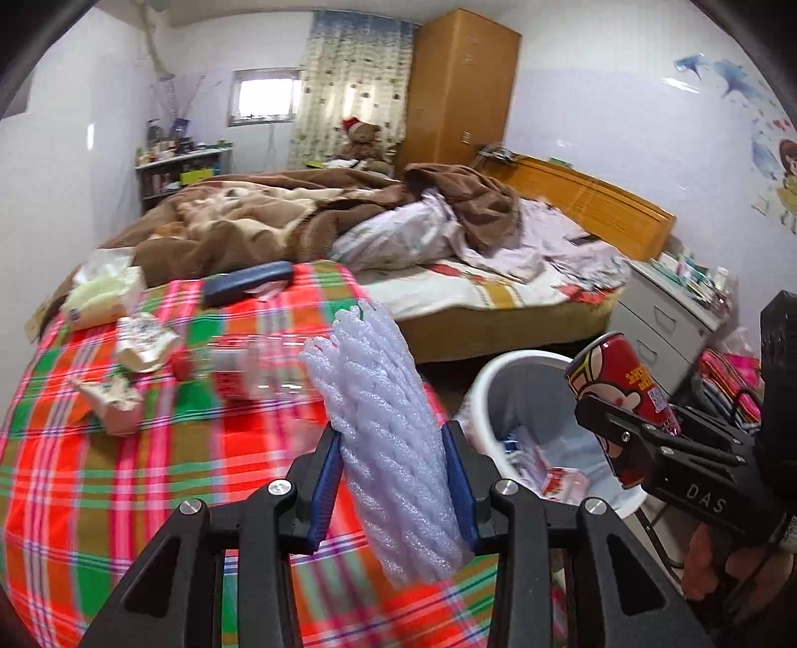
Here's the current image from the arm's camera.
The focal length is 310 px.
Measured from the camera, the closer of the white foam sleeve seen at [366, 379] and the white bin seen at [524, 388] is the white foam sleeve.
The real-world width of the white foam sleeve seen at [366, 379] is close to 3.4 cm.
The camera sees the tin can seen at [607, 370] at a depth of 14.1 cm.
